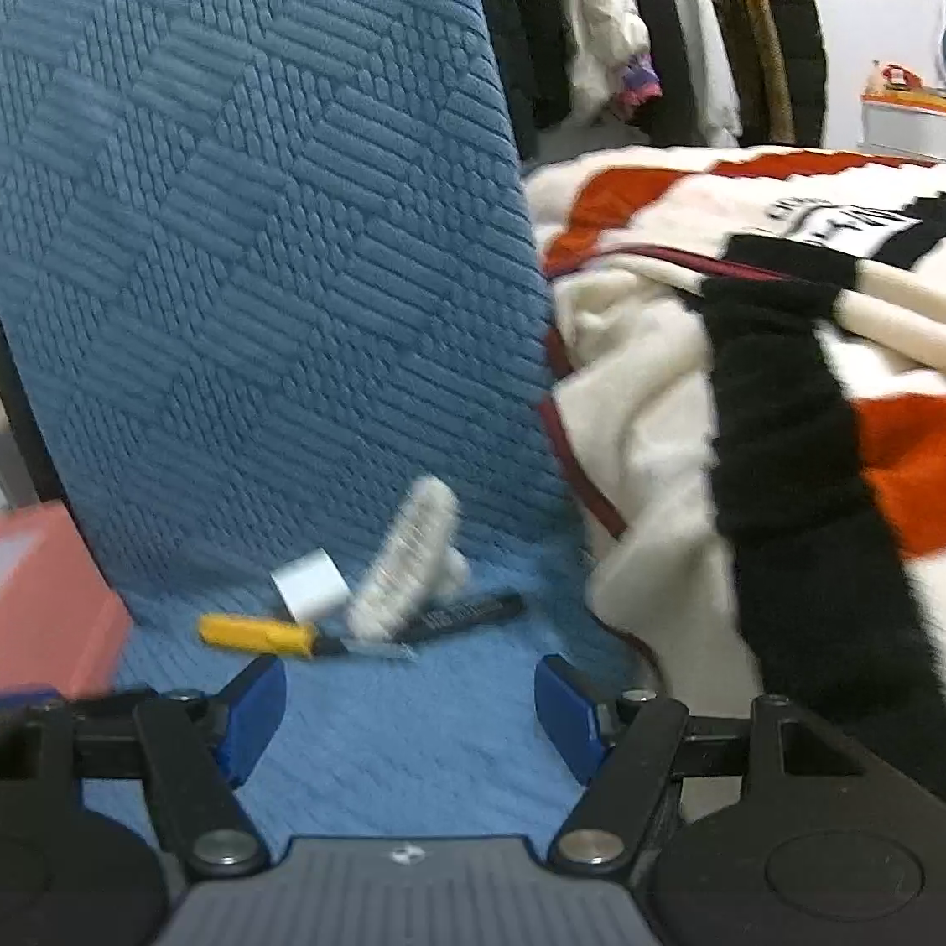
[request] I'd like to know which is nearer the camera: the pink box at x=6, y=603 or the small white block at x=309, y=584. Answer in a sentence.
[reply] I'd say the pink box.
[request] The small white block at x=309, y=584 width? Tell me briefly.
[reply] Close to 43 mm.
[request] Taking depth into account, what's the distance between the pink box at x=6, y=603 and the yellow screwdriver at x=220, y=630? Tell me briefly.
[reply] Close to 151 mm.
